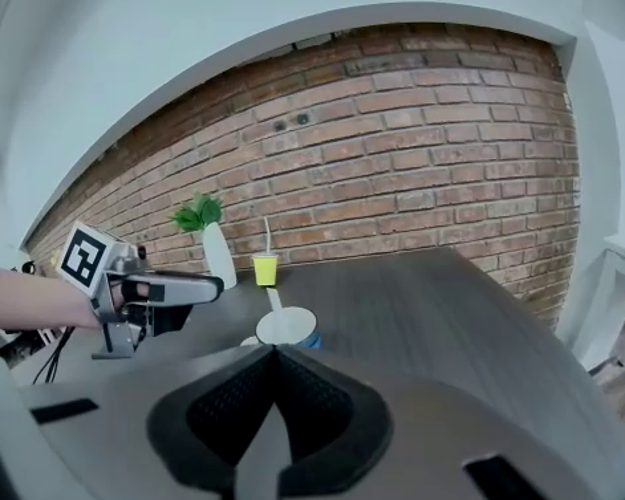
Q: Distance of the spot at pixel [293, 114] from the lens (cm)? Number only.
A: 52.9
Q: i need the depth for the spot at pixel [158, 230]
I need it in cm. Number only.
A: 70.9
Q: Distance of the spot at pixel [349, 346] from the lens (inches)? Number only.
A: 11.9
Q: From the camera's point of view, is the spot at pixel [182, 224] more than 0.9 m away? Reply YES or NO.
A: NO.
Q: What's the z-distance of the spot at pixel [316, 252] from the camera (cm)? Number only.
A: 65.8
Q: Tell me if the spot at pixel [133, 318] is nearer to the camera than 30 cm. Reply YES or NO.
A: YES.
